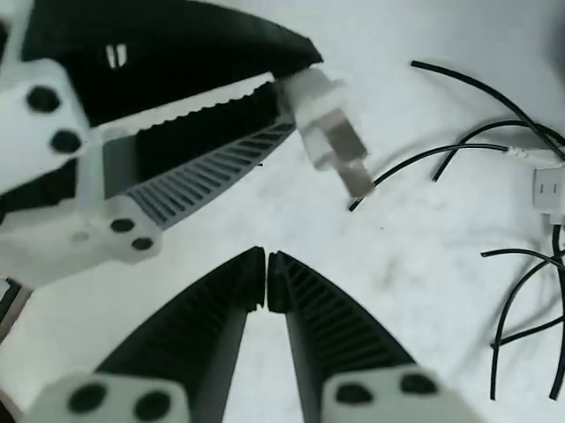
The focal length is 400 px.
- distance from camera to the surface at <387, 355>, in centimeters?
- 8.6 cm.
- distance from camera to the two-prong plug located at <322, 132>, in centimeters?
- 10.8 cm.
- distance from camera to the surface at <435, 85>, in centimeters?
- 30.8 cm.
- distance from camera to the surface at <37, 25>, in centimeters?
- 7.7 cm.
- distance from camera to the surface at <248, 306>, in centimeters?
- 12.2 cm.
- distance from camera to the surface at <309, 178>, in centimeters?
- 29.2 cm.
